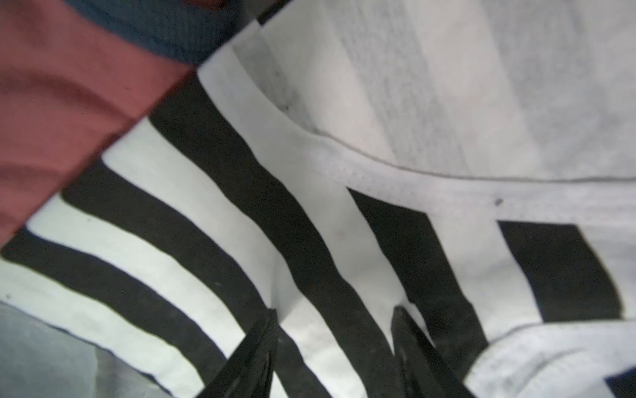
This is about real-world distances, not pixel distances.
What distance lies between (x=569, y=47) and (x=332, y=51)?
67 mm

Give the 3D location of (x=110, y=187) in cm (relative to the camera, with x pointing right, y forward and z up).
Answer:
(-8.4, 8.6, 0.3)

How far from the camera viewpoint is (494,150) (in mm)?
73

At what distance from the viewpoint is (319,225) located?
0.292ft

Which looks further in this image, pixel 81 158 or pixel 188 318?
pixel 188 318

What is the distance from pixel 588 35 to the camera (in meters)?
0.061

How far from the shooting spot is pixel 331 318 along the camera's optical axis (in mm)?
100

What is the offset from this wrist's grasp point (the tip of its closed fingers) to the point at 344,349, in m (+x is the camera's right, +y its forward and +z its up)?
(0.008, 0.008, -0.016)

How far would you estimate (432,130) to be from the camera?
0.241 ft

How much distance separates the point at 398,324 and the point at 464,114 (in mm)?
72

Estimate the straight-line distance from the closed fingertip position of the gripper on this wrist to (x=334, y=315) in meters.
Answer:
0.005

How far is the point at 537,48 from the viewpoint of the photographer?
0.063 m

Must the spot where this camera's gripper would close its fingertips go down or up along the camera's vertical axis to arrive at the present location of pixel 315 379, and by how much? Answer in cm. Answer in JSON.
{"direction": "down", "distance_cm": 3.5}

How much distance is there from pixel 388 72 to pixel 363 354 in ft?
0.359

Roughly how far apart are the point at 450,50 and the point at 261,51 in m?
0.059

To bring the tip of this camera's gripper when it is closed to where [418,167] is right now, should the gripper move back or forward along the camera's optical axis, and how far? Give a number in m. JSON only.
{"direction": "back", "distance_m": 0.018}

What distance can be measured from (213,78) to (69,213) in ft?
0.262

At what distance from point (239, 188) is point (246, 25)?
5.3 centimetres

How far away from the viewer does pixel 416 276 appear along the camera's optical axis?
88mm

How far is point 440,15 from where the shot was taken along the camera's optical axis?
0.211 ft

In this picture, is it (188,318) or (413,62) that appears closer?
(413,62)

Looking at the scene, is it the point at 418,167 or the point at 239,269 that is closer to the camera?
the point at 418,167

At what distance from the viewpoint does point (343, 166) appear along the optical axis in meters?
0.080

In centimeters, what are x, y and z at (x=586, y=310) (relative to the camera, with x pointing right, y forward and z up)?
(9.4, 8.0, -3.9)

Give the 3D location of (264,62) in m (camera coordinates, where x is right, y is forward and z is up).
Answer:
(-0.021, 0.074, 0.041)
